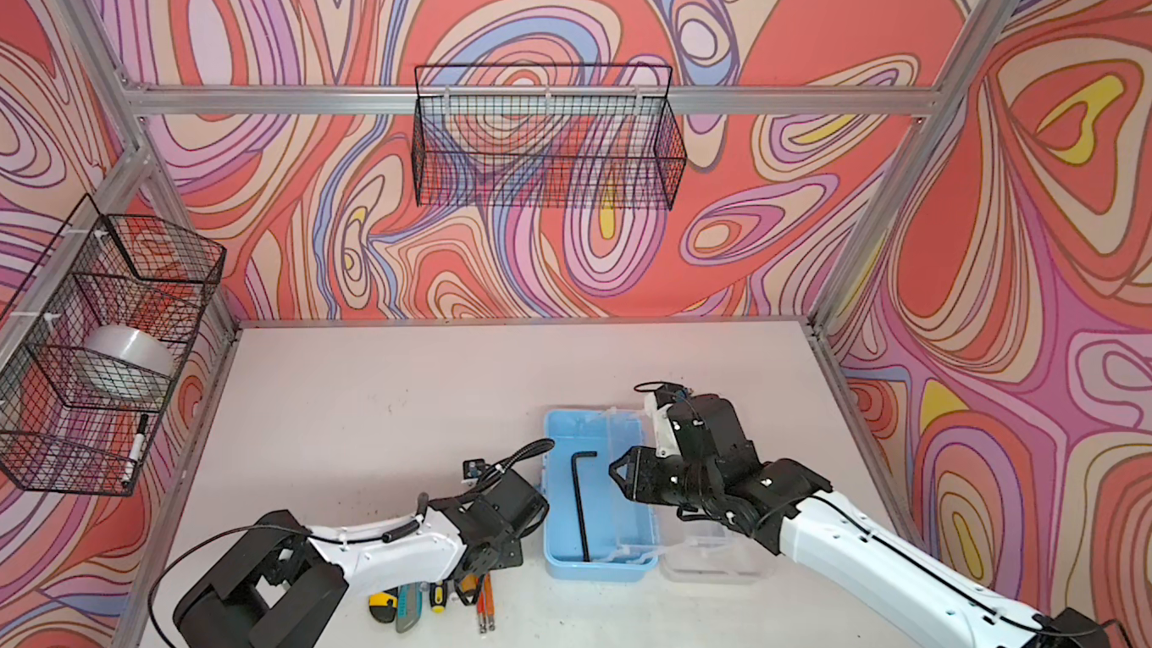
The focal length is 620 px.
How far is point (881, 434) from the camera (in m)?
1.102
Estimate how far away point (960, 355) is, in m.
0.900
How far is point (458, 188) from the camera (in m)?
1.059
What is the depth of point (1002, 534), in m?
0.826
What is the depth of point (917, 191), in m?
1.007
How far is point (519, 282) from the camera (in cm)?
121.9
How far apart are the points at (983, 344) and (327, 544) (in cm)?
90.4
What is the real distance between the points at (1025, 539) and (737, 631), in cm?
37.8
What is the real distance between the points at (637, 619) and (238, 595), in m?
0.575
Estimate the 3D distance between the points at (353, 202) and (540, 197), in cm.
32.5
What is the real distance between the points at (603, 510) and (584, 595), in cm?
13.9
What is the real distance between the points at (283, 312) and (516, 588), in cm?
73.4
